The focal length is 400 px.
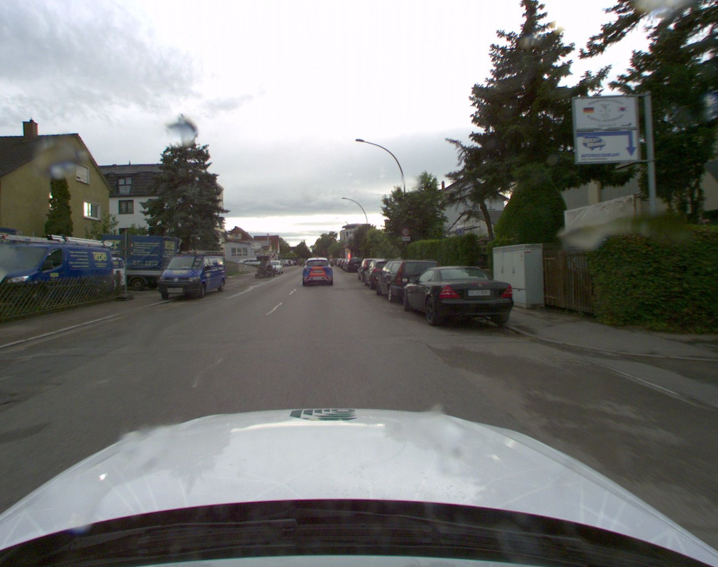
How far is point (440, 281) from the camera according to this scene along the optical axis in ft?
28.3

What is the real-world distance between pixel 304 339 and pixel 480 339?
309cm

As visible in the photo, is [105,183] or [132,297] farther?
[105,183]

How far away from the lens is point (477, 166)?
17240 millimetres

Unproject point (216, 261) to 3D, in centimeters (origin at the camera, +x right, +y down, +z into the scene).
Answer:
(-738, -114, 1959)

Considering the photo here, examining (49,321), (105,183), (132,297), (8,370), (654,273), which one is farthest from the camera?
(105,183)

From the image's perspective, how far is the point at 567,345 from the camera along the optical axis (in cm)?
705

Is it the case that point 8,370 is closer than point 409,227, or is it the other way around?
point 8,370

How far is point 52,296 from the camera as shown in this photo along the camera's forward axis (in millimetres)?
12075

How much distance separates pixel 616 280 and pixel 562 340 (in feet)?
6.89

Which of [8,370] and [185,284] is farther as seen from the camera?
[185,284]

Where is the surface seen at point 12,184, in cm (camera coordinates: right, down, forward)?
(-2020, -566, 2067)

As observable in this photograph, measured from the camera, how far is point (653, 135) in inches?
374

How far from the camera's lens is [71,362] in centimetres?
609

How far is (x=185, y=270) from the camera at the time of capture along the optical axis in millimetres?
16698

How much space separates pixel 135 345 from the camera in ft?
23.5

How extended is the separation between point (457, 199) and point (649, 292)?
551 inches

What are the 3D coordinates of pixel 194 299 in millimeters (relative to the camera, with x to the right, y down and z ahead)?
(-7159, 661, 16485)

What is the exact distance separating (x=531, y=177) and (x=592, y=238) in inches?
199

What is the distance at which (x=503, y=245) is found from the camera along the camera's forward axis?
1243 cm

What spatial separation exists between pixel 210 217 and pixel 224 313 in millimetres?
20523

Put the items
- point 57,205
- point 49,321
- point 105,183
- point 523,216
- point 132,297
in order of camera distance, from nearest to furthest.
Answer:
point 49,321
point 523,216
point 132,297
point 57,205
point 105,183

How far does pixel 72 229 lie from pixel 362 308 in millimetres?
22144
